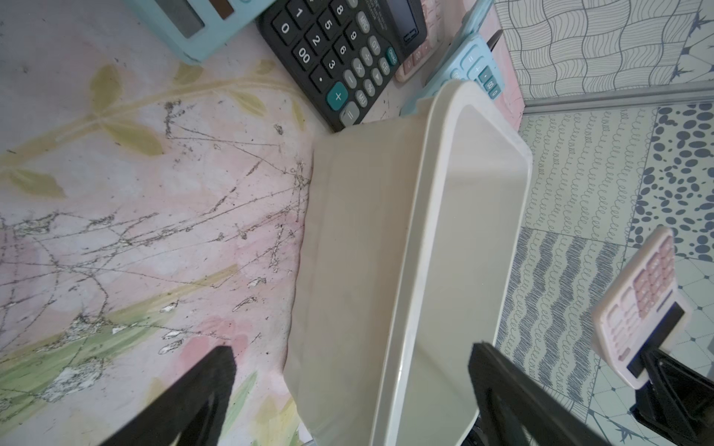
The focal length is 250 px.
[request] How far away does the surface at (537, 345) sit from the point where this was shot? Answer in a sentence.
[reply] The distance between the lens and the surface at (537, 345) is 25.5 in.
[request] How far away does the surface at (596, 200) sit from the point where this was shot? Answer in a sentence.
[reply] The distance between the lens and the surface at (596, 200) is 24.7 in.
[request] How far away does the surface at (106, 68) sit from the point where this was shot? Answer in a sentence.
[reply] The distance between the lens and the surface at (106, 68) is 5.6 in.
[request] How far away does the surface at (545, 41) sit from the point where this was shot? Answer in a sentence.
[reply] The distance between the lens and the surface at (545, 41) is 21.7 in.
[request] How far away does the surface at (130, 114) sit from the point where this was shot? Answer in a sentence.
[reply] The distance between the lens and the surface at (130, 114) is 6.0 in.
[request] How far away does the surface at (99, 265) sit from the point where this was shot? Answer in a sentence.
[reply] The distance between the lens and the surface at (99, 265) is 6.0 in.
